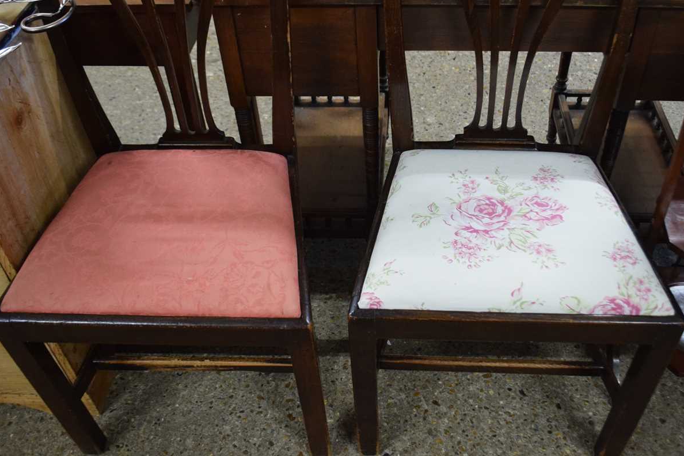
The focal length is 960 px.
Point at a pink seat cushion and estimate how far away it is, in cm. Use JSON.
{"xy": [168, 240], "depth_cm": 152.8}
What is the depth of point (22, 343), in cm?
149.3
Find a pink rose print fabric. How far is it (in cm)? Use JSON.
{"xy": [506, 238], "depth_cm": 151.4}
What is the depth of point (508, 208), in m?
1.569
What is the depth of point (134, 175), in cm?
164.5
